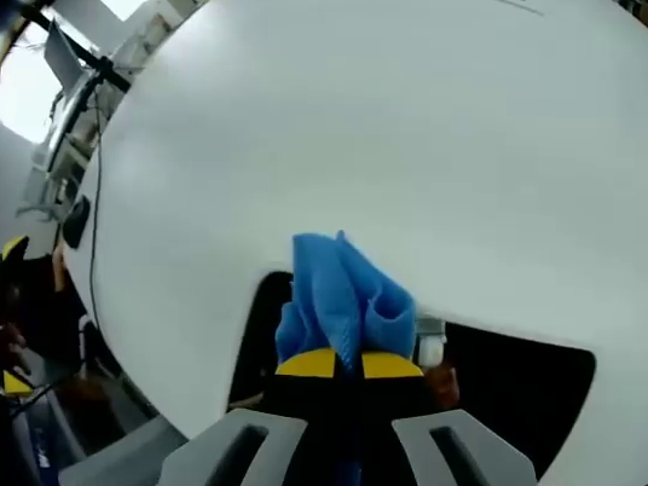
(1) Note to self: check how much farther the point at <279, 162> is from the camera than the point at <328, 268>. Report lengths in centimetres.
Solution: 5.6
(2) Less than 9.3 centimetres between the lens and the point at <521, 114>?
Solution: No
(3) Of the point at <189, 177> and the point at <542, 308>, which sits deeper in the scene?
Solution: point at <189, 177>
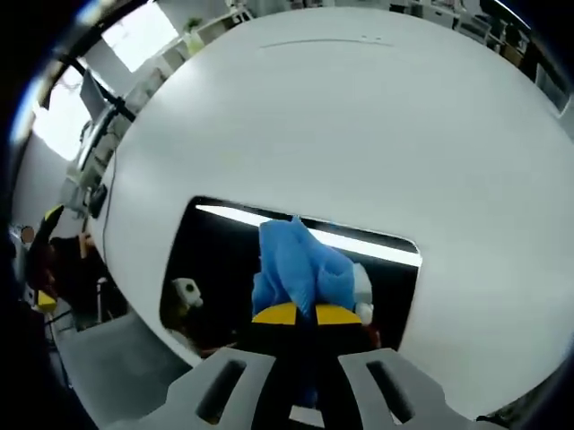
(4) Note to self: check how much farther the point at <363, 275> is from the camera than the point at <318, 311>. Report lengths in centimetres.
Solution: 2.5
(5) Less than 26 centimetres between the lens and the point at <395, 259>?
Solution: Yes
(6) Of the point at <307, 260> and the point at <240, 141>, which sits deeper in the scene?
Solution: point at <240, 141>
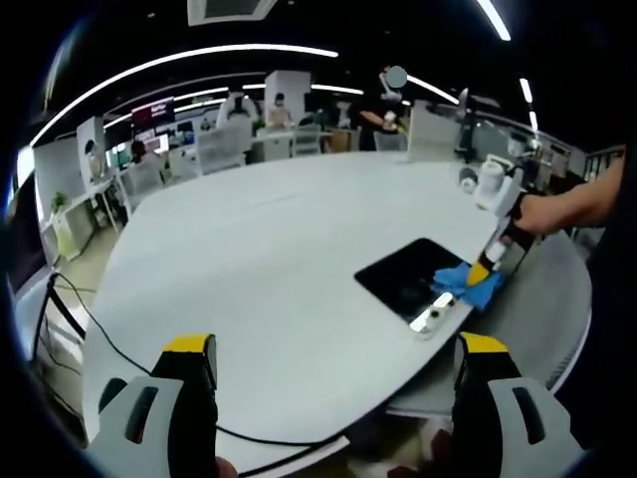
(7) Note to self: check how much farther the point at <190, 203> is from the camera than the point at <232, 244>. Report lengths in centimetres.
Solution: 23.1
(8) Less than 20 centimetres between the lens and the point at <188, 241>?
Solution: No
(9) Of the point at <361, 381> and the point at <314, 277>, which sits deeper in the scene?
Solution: point at <314, 277>
